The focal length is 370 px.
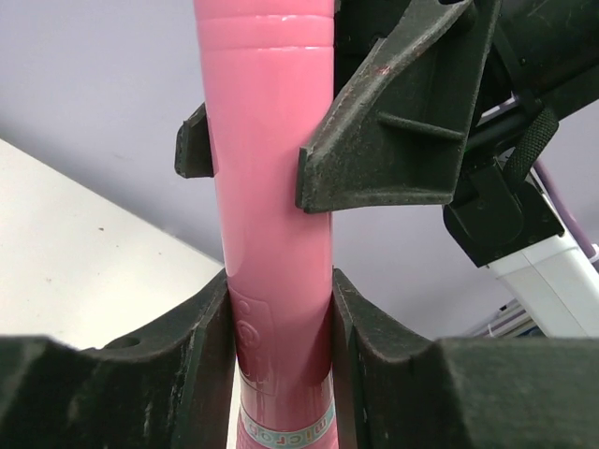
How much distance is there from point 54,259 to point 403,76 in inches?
24.54

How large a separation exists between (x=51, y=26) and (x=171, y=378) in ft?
2.229

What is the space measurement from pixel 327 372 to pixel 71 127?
0.710 meters

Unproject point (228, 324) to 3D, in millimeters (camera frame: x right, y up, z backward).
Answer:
(-23, -29, -113)

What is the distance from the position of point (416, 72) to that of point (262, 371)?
4.07 inches

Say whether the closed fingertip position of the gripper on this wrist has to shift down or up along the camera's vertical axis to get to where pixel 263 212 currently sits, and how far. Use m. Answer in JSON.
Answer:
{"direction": "up", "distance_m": 0.023}

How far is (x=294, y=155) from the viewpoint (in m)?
0.087

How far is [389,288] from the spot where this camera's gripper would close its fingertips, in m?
0.612

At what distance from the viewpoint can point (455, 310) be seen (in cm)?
72.5

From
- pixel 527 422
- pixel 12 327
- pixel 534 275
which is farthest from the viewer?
pixel 12 327

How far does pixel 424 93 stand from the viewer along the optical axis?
12.2cm

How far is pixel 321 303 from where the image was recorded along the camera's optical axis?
0.109 metres

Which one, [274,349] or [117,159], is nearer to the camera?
[274,349]

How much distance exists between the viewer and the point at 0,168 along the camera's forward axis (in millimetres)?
613

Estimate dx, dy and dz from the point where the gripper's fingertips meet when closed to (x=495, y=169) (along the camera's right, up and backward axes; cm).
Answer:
(11.5, 5.2, -5.6)

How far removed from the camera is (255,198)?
91 millimetres

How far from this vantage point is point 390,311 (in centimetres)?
76.3

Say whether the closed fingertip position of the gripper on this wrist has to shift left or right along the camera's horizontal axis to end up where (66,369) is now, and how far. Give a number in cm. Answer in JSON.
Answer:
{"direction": "left", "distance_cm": 2.0}

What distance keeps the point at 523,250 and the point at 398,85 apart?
189 millimetres

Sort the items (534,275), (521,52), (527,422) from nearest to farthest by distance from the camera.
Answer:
(527,422) < (521,52) < (534,275)

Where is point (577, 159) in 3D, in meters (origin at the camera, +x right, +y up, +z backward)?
(0.382, 0.096, -0.501)

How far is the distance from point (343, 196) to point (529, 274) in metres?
0.221

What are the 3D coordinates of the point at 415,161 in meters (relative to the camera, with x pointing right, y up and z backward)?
(0.039, 0.023, -0.127)

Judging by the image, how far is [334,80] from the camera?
154mm

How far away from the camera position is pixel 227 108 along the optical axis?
0.276 ft

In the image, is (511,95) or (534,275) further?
(534,275)

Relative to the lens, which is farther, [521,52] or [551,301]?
[551,301]
